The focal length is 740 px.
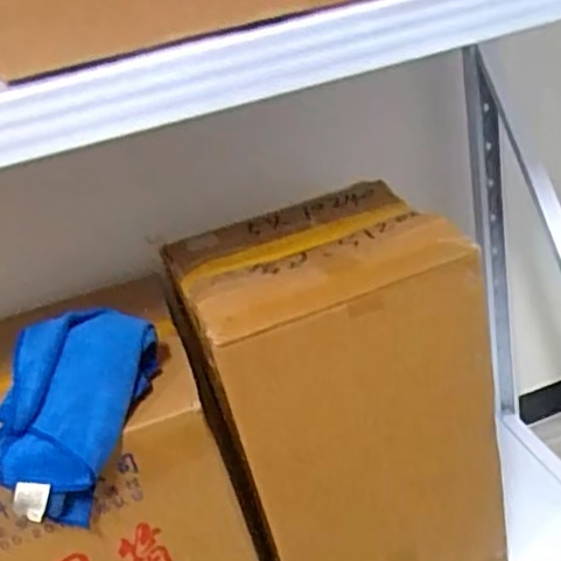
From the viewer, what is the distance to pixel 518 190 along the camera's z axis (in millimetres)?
1093

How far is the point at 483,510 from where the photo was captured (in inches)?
37.60

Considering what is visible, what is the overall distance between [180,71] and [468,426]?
20.42 inches

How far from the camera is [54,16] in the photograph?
748mm

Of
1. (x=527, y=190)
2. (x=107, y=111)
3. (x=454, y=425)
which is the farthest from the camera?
(x=527, y=190)

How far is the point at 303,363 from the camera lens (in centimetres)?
76.5

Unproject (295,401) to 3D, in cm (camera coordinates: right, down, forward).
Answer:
(1.7, 13.1, 78.2)

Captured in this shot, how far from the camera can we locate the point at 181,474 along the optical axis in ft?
2.606

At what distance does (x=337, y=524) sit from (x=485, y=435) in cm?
21.8

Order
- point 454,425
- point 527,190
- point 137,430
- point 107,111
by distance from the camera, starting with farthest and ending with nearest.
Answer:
point 527,190 → point 454,425 → point 137,430 → point 107,111

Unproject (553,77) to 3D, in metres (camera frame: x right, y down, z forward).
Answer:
(0.294, -0.215, 0.808)

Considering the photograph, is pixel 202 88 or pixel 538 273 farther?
pixel 538 273

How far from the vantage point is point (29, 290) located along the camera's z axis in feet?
3.485

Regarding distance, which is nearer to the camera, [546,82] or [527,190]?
[546,82]

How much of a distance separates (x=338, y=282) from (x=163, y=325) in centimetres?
27.9

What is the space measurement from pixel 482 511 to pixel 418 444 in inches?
7.61

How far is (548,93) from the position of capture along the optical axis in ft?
2.778

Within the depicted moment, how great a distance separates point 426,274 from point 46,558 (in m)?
0.508

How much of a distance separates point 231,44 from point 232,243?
31.6cm

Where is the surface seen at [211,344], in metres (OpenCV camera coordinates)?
(-0.068, 0.066, 0.748)

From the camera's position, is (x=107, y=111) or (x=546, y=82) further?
(x=546, y=82)

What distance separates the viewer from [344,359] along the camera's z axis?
77.7cm

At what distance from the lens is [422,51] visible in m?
0.671
